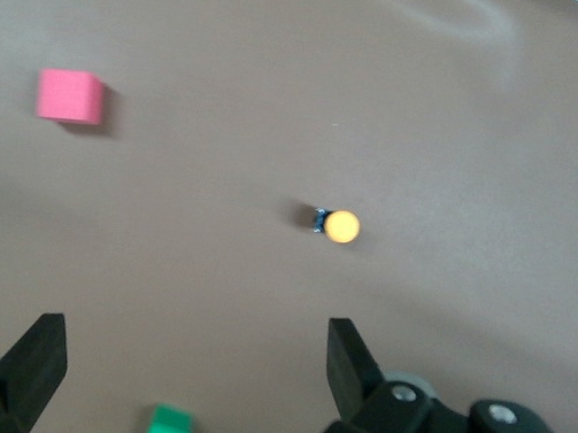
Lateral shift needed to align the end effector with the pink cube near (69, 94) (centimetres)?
Probably 17.9 centimetres to the left.
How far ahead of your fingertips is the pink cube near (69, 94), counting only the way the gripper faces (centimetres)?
About 38.6 centimetres, forward only.
